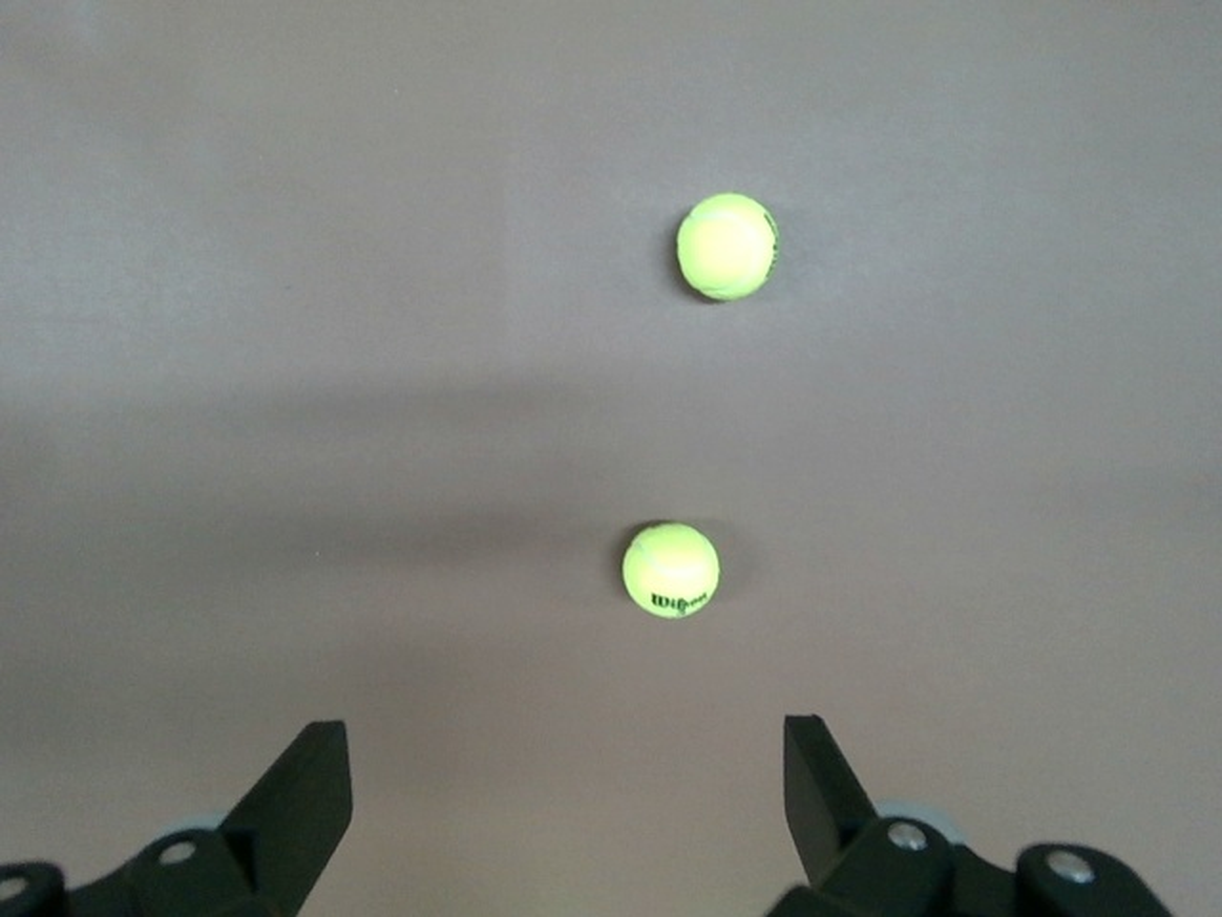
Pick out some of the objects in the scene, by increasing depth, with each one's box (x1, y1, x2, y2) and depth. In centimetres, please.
yellow tennis ball: [678, 193, 779, 300]; 46.5 cm
yellow tennis ball: [622, 522, 720, 619]; 51.3 cm

